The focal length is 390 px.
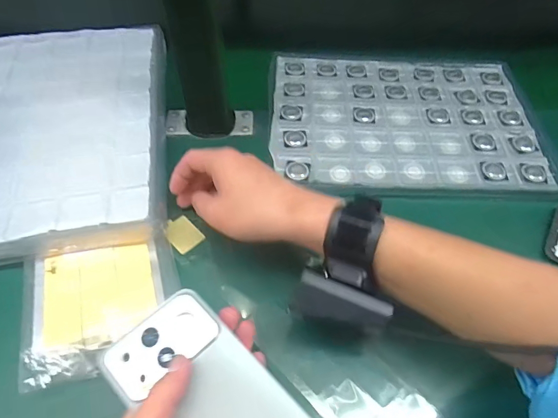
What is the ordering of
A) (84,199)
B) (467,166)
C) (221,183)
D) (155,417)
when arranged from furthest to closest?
1. (467,166)
2. (84,199)
3. (221,183)
4. (155,417)

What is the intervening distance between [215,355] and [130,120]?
0.887 feet

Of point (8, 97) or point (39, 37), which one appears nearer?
point (8, 97)

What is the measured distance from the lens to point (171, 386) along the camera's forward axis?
227mm

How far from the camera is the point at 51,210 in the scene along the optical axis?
1.156ft

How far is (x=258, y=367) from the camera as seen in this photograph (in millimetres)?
256

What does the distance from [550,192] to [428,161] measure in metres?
0.125

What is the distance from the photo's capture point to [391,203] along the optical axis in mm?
397

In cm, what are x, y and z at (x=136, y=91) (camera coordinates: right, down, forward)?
(-15.7, -12.9, 43.6)

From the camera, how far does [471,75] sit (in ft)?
1.709

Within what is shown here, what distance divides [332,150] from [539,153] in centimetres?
22.8

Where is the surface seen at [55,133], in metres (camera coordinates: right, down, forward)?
(-0.227, -0.077, 0.404)

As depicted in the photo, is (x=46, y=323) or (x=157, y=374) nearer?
(x=157, y=374)

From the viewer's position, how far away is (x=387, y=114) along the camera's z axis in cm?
46.7

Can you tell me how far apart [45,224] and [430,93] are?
45.1 cm

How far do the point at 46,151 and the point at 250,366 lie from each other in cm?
29.8

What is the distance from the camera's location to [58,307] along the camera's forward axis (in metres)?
0.321

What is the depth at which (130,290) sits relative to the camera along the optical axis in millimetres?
332

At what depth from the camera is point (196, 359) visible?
0.824ft

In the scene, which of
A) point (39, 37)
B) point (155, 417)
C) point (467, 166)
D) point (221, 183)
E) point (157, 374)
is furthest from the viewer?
point (39, 37)

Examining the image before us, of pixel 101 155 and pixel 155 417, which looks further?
pixel 101 155

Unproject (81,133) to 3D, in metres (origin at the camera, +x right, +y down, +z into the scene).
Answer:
(-0.201, -0.077, 0.405)

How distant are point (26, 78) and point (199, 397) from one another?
0.420 metres
